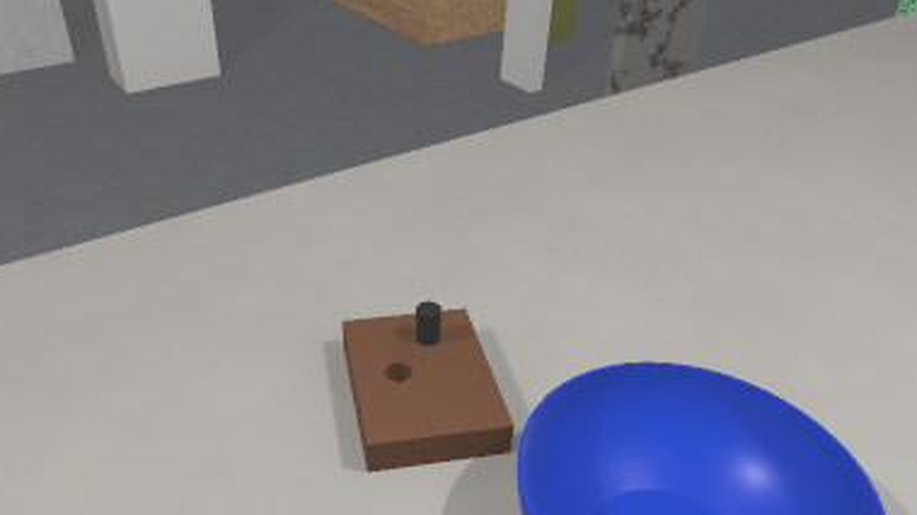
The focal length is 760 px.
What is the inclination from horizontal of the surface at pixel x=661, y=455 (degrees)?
36

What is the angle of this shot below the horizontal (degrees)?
33

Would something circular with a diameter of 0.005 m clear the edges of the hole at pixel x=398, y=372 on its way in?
Yes

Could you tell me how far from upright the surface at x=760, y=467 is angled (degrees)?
42

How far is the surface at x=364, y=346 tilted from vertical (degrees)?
89

